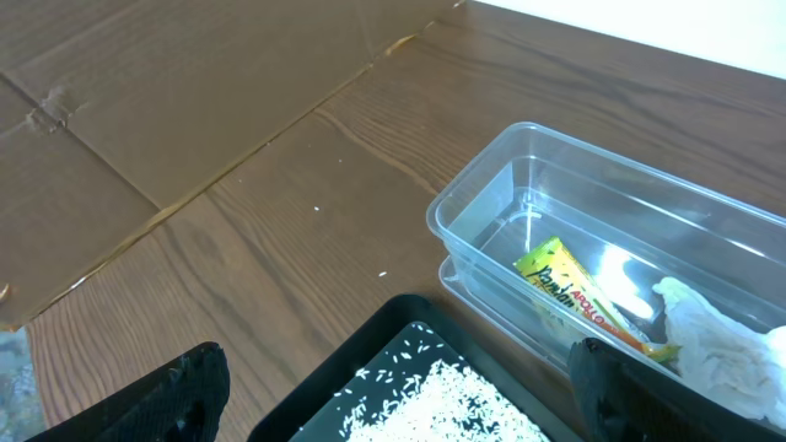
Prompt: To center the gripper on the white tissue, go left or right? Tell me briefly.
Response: Right, as far as I can tell.

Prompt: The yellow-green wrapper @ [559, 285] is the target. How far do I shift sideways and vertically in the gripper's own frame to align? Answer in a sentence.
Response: The gripper should go 138 millimeters to the right and 124 millimeters down.

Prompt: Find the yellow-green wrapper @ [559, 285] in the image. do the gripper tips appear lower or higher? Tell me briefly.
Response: The gripper tips are lower in the image.

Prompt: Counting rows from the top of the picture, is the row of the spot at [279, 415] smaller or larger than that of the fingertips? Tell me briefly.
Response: The row number is larger for the spot at [279, 415].

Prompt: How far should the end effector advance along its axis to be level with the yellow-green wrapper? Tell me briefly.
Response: I'd say 207 millimeters.

